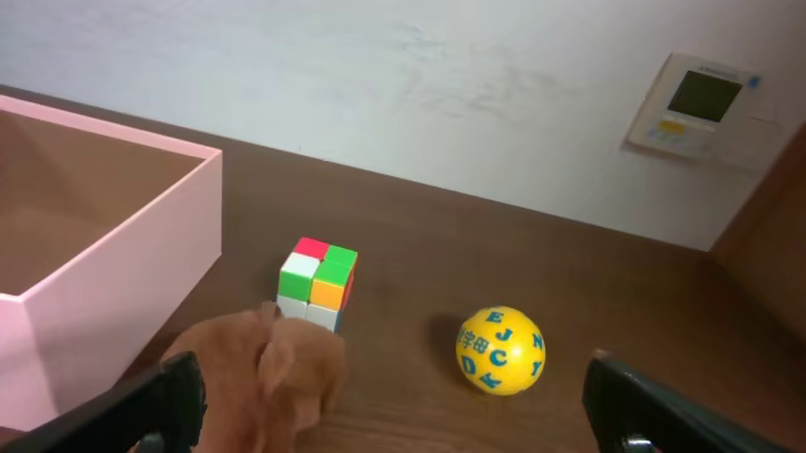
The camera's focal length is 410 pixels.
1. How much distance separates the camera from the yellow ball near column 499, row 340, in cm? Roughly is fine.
about 28 cm
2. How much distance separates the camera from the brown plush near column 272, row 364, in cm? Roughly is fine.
about 21 cm
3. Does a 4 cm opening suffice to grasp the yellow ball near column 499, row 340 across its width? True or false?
false
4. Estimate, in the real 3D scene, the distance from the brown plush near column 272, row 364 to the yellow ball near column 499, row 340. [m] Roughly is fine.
about 0.15 m
